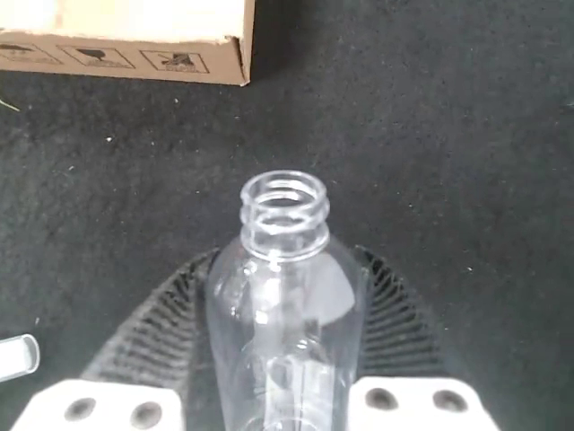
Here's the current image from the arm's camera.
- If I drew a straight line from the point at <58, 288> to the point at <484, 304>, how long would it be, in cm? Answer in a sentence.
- A string stretched from the point at <58, 288> to the point at <484, 304> would measure 20.0 cm.
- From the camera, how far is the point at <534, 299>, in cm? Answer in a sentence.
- The point at <534, 299> appears at a camera distance of 19.2 cm.
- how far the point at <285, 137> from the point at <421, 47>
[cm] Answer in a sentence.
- As the crow flies, the point at <285, 137> to the point at <421, 47> is 7.8 cm.
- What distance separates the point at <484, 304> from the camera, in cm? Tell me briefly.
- The point at <484, 304> is at a depth of 19.2 cm.
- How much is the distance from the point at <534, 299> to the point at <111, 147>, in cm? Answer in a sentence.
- A straight line from the point at <534, 299> to the point at <111, 147> would be 21.2 cm long.
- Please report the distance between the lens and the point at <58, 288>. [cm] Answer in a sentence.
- Relative to the camera, the point at <58, 288> sits at a depth of 19.1 cm.
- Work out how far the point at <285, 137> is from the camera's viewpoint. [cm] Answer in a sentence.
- Looking through the camera, the point at <285, 137> is about 19.3 cm away.
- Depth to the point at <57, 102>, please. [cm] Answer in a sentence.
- The distance between the lens and the point at <57, 102> is 19.3 cm.
